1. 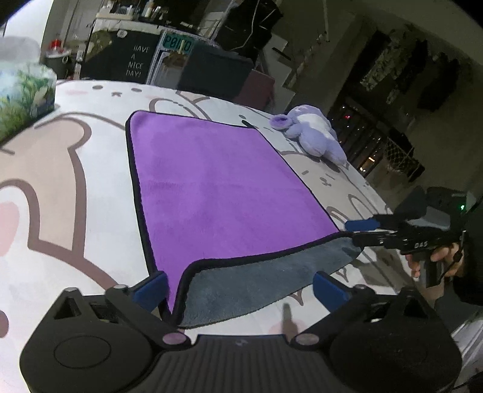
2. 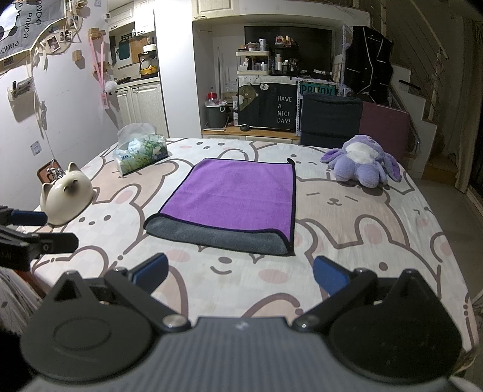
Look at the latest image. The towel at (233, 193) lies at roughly 54 centimetres from the camera.
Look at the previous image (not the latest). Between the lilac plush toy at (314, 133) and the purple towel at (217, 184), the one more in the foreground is the purple towel.
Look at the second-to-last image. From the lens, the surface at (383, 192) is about 203 centimetres away.
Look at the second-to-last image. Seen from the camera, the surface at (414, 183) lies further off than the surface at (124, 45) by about 52 centimetres.
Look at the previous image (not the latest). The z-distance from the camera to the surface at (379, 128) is 231 centimetres.
